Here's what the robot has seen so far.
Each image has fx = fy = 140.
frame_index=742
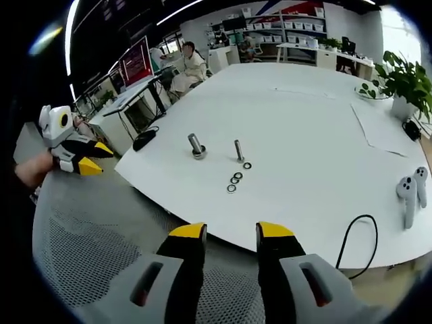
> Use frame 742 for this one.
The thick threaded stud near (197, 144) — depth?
33.3 centimetres or so.
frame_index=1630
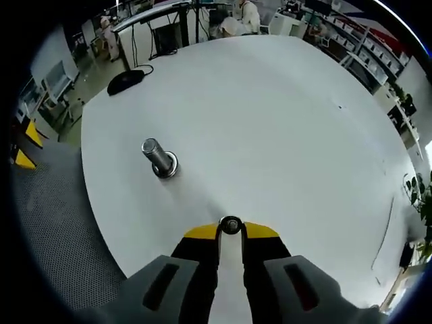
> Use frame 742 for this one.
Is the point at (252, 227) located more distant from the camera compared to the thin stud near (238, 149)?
no
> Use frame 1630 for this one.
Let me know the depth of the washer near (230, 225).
The washer near (230, 225) sits about 12.0 centimetres away.
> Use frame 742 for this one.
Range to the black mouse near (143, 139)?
Its depth is about 47.4 centimetres.
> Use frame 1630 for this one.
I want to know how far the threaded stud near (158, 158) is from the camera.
Somewhere near 14.2 centimetres.
